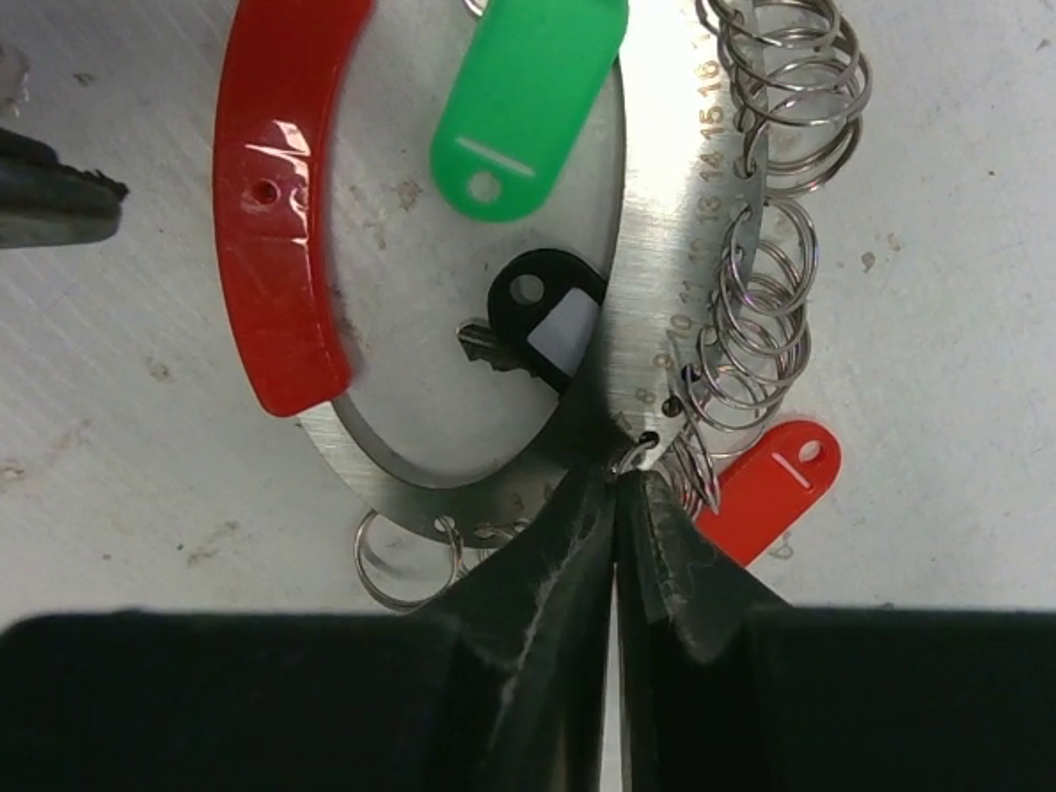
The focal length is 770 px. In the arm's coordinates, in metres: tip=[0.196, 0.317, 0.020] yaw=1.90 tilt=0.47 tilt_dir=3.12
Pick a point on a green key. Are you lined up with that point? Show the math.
Green key: pixel (551, 32)
Spot straight below the gripper: (608, 452)
Gap right in the picture ≈ -0.008 m
Gap up in the picture ≈ 0.076 m
Picture right, in the arm's axes = (cos(yaw), sin(yaw)) = (cos(1.90), sin(1.90)) = (-0.323, 0.946)
Picture up, in the arm's axes = (-sin(yaw), cos(yaw)) = (-0.946, -0.323)
Move = gap right · picture right + gap up · picture up = -0.008 · (-0.323, 0.946) + 0.076 · (-0.946, -0.323) = (-0.069, -0.032) m
Goal = tip + move = (0.196, 0.317) + (-0.069, -0.032) = (0.127, 0.285) m
Distance to move = √((-0.069)² + (-0.032)²) = 0.076 m
Lined up (within 0.02 m)? 0.076 ≥ 0.02, so no
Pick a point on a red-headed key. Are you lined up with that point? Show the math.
Red-headed key: pixel (780, 476)
Spot straight below the gripper: (608, 452)
Gap right in the picture ≈ 0.040 m
Gap up in the picture ≈ -0.016 m
Picture right, in the arm's axes = (cos(yaw), sin(yaw)) = (cos(1.90), sin(1.90)) = (-0.323, 0.946)
Picture up, in the arm's axes = (-sin(yaw), cos(yaw)) = (-0.946, -0.323)
Move = gap right · picture right + gap up · picture up = 0.040 · (-0.323, 0.946) + (-0.016) · (-0.946, -0.323) = (0.002, 0.043) m
Goal = tip + move = (0.196, 0.317) + (0.002, 0.043) = (0.198, 0.360) m
Distance to move = √(0.002² + 0.043²) = 0.043 m
Lined up (within 0.02 m)? 0.043 ≥ 0.02, so no
